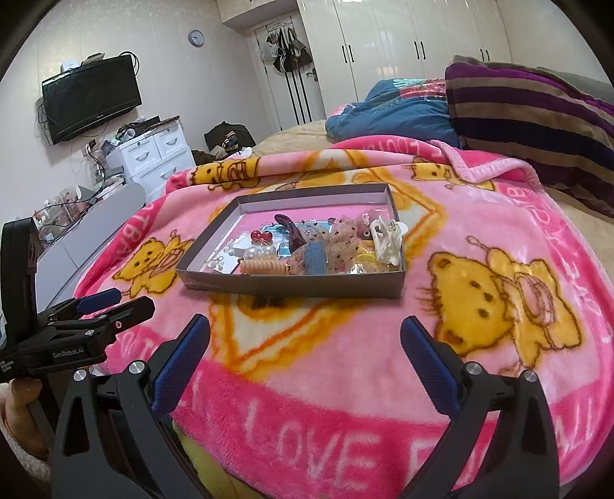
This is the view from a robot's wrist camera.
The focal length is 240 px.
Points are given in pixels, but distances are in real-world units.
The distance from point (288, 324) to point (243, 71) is 334.6 cm.
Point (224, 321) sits 26.3 cm from the camera.
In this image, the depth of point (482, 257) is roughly 24.7 cm.
